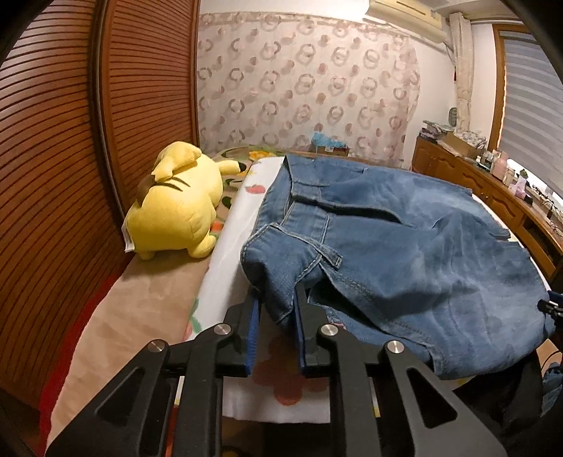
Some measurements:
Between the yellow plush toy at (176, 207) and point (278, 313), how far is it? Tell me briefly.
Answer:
Looks like 0.399 meters.
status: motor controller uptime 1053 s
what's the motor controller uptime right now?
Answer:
1053 s
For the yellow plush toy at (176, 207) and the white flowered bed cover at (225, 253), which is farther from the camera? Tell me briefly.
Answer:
The farther one is the yellow plush toy.
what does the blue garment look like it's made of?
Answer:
denim
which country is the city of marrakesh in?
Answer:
morocco
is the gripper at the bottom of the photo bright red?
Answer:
no, it's black
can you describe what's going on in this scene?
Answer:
a black gripper is reaching over a bed with a big piece of blue clothing spread across it. a yellow stuffed toy sits to the left near some brown slatted doors. there's a patterned curtain at the back and a wooden counter with assorted items on the right.
